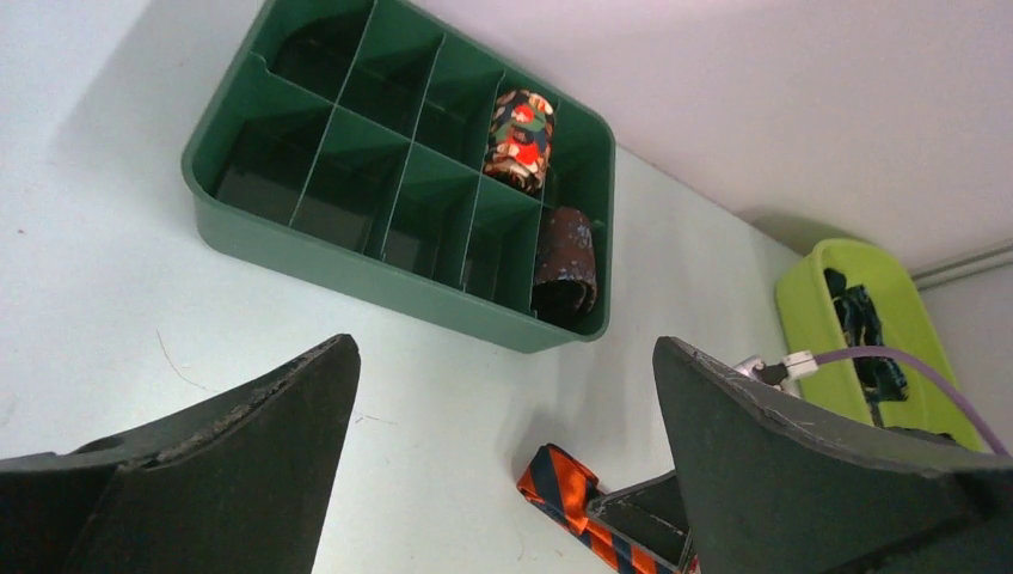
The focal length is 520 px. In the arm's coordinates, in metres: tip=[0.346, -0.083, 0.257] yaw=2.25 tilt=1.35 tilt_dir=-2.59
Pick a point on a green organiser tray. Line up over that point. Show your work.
Green organiser tray: pixel (358, 269)
Where the gripper would land: (317, 449)
Offset right in the image ≈ -0.003 m
Offset up in the image ≈ 0.106 m
Image right, in the arm's axes = (cos(yaw), sin(yaw)) = (cos(2.25), sin(2.25)) = (-0.628, 0.778)
Image up, in the arm's axes = (-sin(yaw), cos(yaw)) = (-0.778, -0.628)
Move = offset right · image right + offset up · image up = -0.003 · (-0.628, 0.778) + 0.106 · (-0.778, -0.628) = (-0.081, -0.069) m
New position = tip + move = (0.346, -0.083) + (-0.081, -0.069) = (0.265, -0.152) m
Distance to move = √((-0.081)² + (-0.069)²) = 0.106 m
Lined up before the move (within 0.02 m)? 0.106 ≥ 0.02, so no
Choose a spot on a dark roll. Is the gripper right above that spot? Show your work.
Dark roll: pixel (568, 263)
Where the gripper would land: (317, 449)
Offset right in the image ≈ 0.147 m
Offset up in the image ≈ 0.137 m
Image right, in the arm's axes = (cos(yaw), sin(yaw)) = (cos(2.25), sin(2.25)) = (-0.628, 0.778)
Image up, in the arm's axes = (-sin(yaw), cos(yaw)) = (-0.778, -0.628)
Move = offset right · image right + offset up · image up = 0.147 · (-0.628, 0.778) + 0.137 · (-0.778, -0.628) = (-0.199, 0.028) m
New position = tip + move = (0.346, -0.083) + (-0.199, 0.028) = (0.147, -0.055) m
Distance to move = √((-0.199)² + 0.028²) = 0.201 m
Lined up (within 0.02 m)? 0.201 ≥ 0.02, so no
